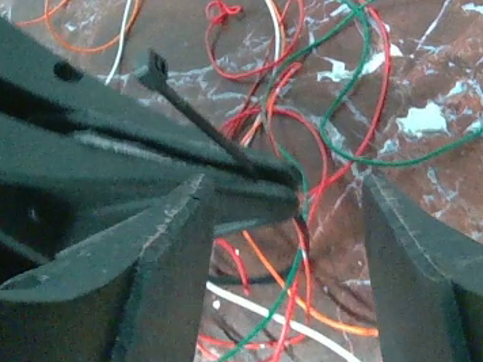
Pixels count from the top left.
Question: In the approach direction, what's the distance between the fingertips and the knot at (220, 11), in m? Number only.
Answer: 0.164

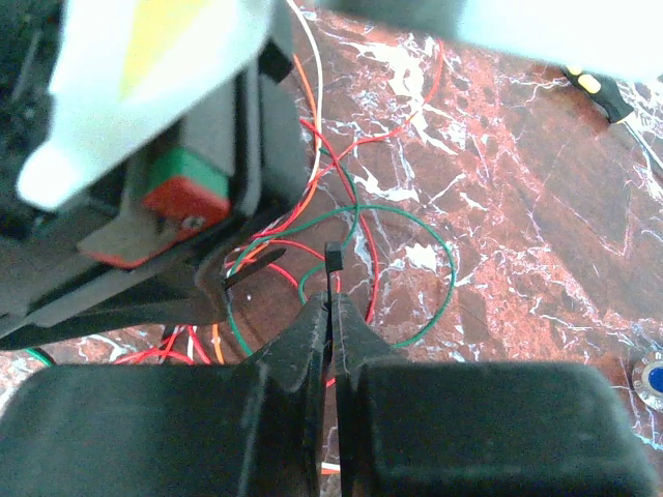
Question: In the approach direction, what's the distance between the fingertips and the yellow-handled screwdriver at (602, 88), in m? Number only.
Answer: 0.223

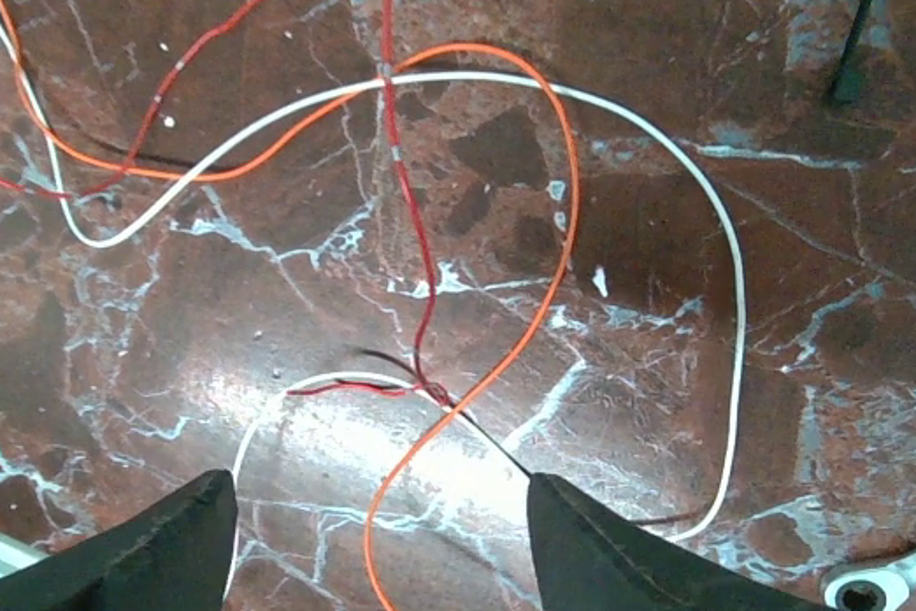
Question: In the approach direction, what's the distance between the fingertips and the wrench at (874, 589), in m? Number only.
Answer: 0.007

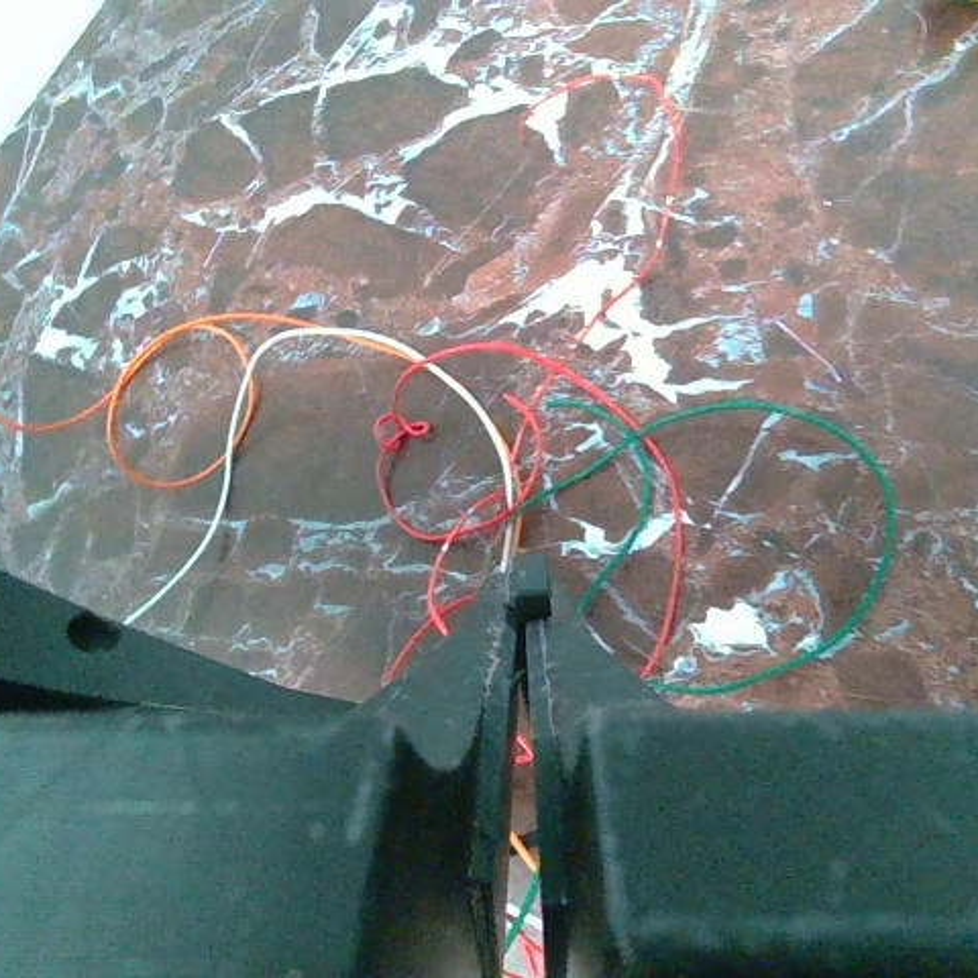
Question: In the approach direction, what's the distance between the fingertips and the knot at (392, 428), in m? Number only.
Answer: 0.132

